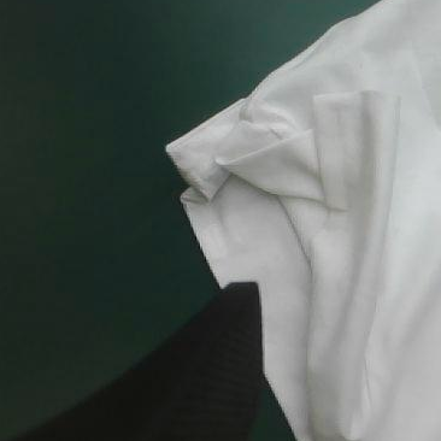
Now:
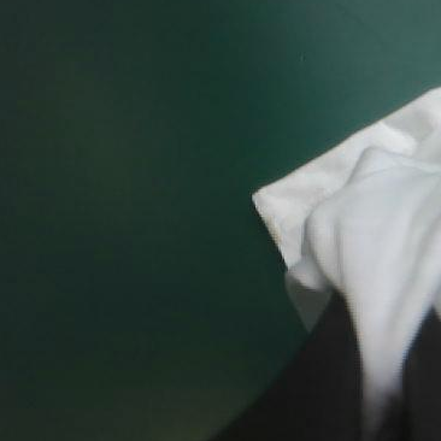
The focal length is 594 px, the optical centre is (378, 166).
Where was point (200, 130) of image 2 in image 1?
[115, 187]
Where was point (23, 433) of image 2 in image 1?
out of view
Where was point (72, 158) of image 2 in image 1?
out of view
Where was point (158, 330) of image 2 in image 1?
[94, 367]
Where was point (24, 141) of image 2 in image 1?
out of view
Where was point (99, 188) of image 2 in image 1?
[25, 246]
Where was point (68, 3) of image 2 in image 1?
out of view
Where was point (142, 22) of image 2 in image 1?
[49, 88]
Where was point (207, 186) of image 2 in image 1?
[126, 237]
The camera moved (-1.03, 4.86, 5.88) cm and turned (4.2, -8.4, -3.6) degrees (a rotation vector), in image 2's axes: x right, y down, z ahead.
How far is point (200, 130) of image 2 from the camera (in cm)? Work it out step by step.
Same point in image 1: (115, 187)
Lens distortion: small
Corrected for the turn = (115, 187) rotated by (-4.2, 8.4, 3.6) degrees = (211, 215)
Parallax in y = 215 - 130 = 85 px
Pixels from centre = 215 - 166 = 49 px
Depth = (focal length * move down - pixels from centre * move ahead) / parallax = (594 * 4.86 - 49 * 5.88) / 85 = (2886.84 - 288.12) / 85 = 2598.72 / 85 = 30.6 cm
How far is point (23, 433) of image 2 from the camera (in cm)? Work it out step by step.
Same point in image 1: out of view, so can't triangulate
Estimated depth ≈ 26.7 cm
